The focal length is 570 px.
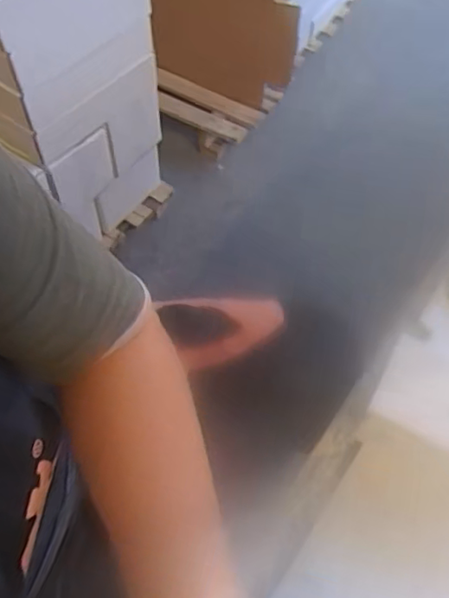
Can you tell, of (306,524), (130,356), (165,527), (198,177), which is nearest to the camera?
(165,527)

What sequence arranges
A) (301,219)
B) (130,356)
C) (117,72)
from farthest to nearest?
(301,219) → (117,72) → (130,356)

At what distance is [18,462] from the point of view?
0.31 m

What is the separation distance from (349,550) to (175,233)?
1.23 meters

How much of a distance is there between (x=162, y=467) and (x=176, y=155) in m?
1.53

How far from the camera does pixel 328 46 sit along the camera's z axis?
188.0 cm

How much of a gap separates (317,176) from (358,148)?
0.580 ft

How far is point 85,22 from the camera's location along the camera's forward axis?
0.94 m

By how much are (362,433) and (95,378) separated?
0.26 m

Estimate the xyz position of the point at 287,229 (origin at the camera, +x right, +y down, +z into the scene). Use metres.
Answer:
(0.173, -0.189, 1.553)

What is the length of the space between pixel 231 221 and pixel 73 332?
4.117 ft

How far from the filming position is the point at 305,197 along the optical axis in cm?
163.2

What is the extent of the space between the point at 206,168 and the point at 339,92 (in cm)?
54.8

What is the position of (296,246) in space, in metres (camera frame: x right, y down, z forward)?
(0.195, -0.141, 1.539)

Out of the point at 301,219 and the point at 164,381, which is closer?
the point at 164,381

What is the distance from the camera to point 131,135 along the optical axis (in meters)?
1.19

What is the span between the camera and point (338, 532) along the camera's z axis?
1.502 feet

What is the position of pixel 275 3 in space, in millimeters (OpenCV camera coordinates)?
(131, -751, 1458)

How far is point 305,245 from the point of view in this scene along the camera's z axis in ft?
5.00

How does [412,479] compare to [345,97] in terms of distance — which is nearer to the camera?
[412,479]

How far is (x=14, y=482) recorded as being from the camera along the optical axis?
30.6 cm

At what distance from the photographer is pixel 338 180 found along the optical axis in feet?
5.43
